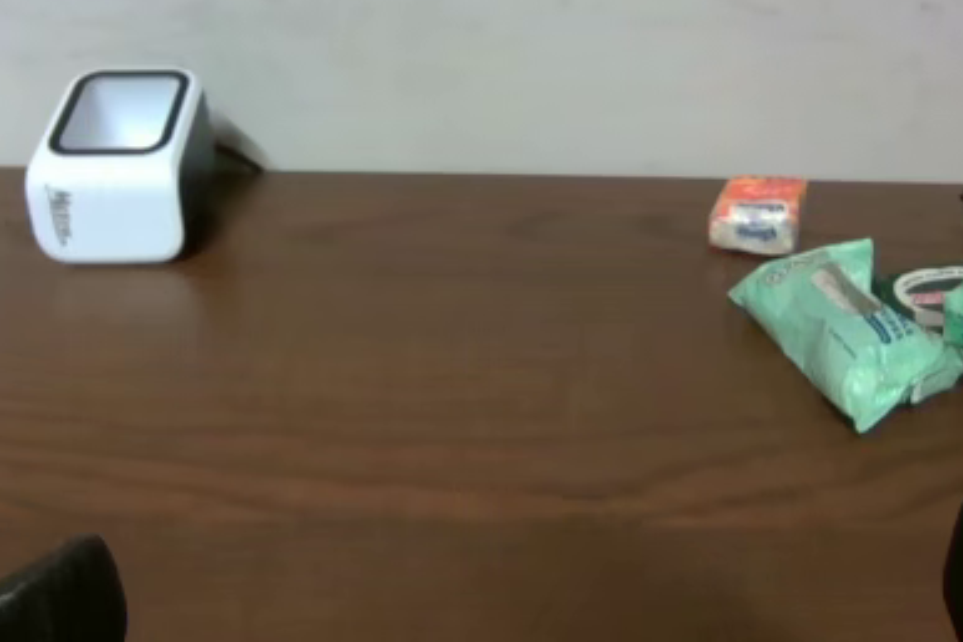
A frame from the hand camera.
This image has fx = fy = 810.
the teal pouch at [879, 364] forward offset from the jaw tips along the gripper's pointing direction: 24.8 centimeters.
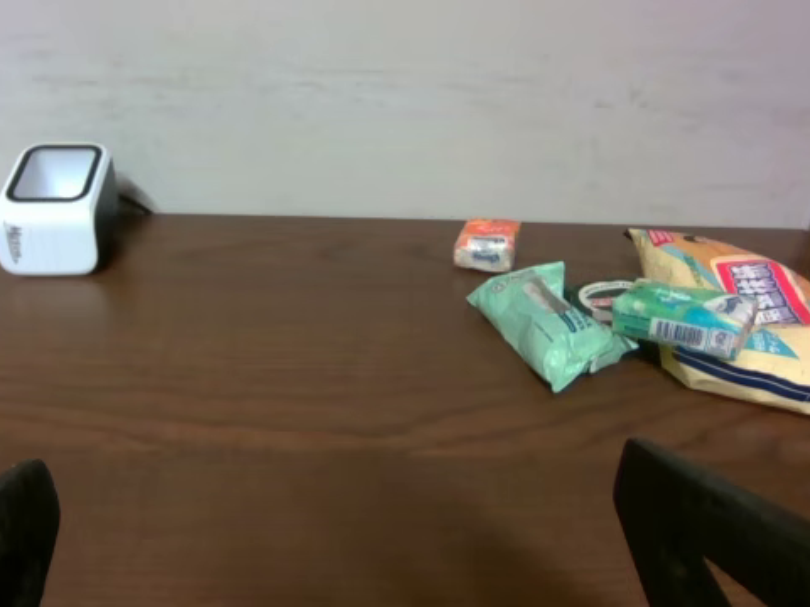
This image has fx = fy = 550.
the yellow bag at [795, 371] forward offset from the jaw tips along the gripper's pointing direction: 22.6 centimeters.
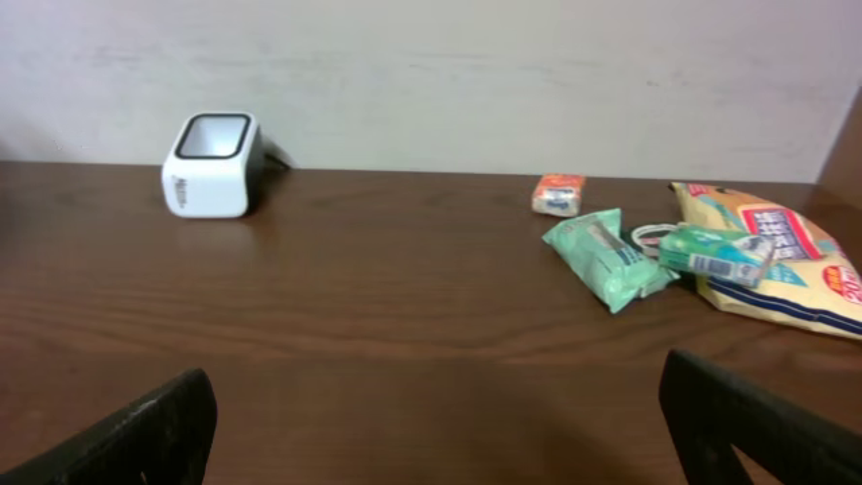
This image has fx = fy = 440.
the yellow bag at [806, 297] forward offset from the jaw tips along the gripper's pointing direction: 22.6 centimeters.
